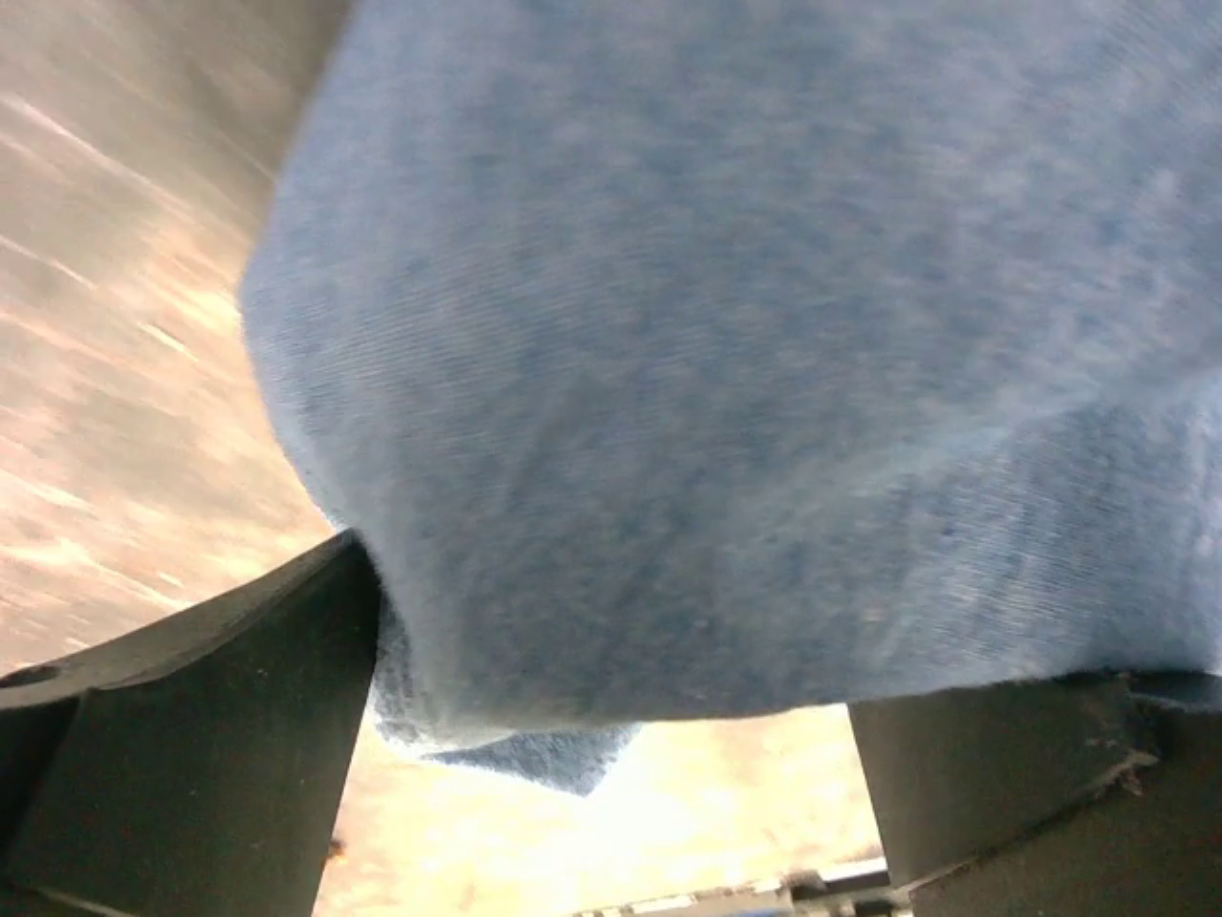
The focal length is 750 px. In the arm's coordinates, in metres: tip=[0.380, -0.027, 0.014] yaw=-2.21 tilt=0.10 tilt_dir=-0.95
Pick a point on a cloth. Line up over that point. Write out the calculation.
Cloth: pixel (739, 358)
Spot straight below the gripper: (601, 527)
Offset right in the picture ~ 0.015 m
Offset up in the picture ~ 0.065 m
Picture right, in the arm's axes = (cos(yaw), sin(yaw)) = (cos(-2.21), sin(-2.21)) = (-0.597, -0.803)
Picture up, in the arm's axes = (-sin(yaw), cos(yaw)) = (0.803, -0.597)
Move = offset right * picture right + offset up * picture up = 0.015 * (-0.597, -0.803) + 0.065 * (0.803, -0.597) = (0.043, -0.051) m
Goal = tip + move = (0.380, -0.027) + (0.043, -0.051) = (0.423, -0.078) m
Length of the move = sqrt(0.043**2 + (-0.051)**2) = 0.067 m
Lined up to begin with (within 0.02 m)? 0.067 >= 0.02, so no
